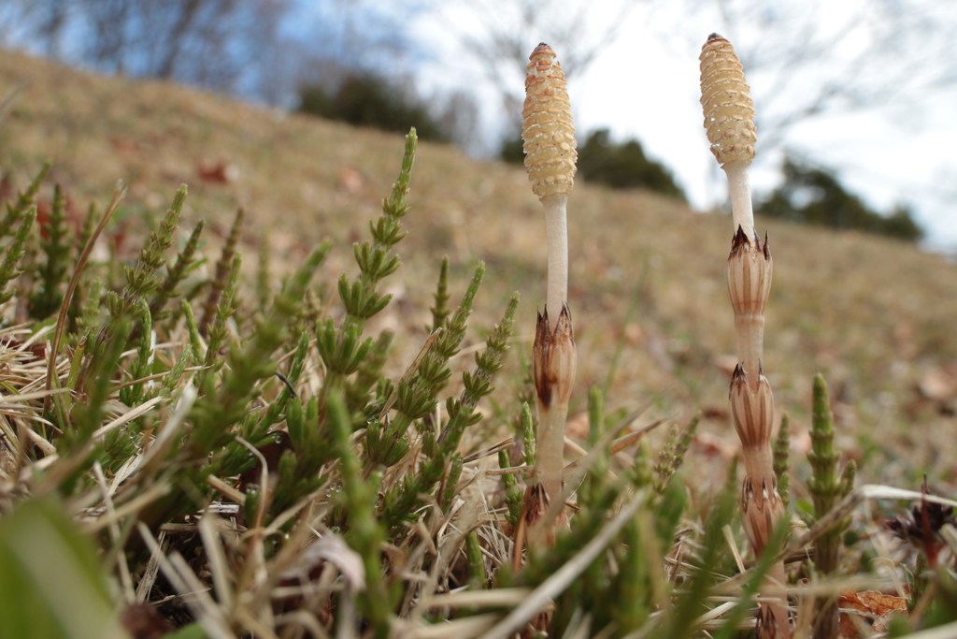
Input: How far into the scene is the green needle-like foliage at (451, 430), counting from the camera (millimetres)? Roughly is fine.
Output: 122
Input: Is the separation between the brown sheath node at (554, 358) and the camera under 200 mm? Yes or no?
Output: yes
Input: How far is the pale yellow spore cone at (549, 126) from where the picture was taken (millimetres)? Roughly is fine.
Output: 116
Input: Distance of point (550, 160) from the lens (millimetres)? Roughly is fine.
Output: 117
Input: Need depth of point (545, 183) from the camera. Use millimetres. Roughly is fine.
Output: 120
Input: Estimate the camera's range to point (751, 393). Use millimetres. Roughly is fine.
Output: 119
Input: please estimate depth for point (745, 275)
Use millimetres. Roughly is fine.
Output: 121
